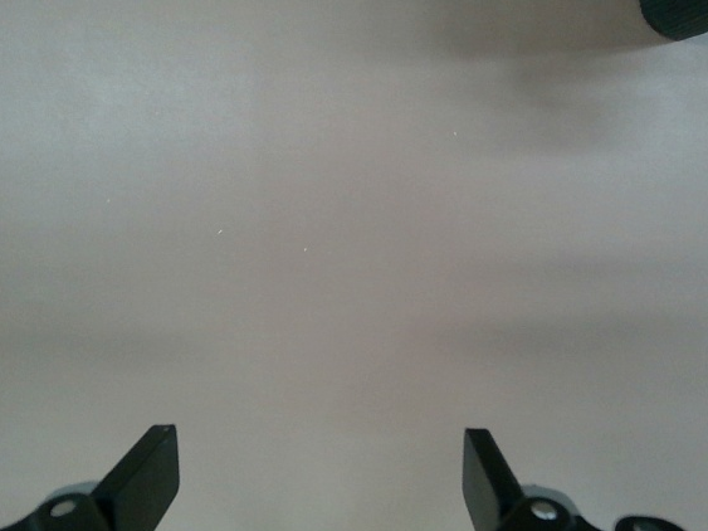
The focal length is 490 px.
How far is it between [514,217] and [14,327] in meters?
0.612

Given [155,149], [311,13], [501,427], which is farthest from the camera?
[501,427]

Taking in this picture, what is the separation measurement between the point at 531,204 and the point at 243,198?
32.5 cm

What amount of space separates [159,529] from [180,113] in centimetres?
53.9

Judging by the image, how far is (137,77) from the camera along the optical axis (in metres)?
0.524

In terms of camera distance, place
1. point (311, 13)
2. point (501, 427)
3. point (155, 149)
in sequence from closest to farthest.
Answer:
1. point (311, 13)
2. point (155, 149)
3. point (501, 427)

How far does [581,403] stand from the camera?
1.960 feet

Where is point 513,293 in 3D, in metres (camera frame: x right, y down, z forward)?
(0.187, 0.033, 0.568)

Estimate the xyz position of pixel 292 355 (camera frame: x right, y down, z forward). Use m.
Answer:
(-0.074, 0.109, 0.592)

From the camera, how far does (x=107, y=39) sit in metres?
0.517

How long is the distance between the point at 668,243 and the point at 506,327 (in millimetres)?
207

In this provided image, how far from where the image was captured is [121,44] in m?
0.517

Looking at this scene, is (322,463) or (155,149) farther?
(322,463)

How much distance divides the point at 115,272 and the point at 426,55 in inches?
16.96

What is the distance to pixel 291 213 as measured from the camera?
1.815 ft

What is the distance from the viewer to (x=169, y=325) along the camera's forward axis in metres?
0.587

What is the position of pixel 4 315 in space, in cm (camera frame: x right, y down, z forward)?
(-42.3, 6.0, 58.8)

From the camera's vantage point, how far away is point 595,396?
1.952 feet

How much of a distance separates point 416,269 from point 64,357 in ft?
1.459

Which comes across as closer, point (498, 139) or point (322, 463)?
point (498, 139)

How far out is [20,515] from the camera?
650 mm

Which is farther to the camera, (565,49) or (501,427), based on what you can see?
(501,427)

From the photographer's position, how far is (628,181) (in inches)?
21.16
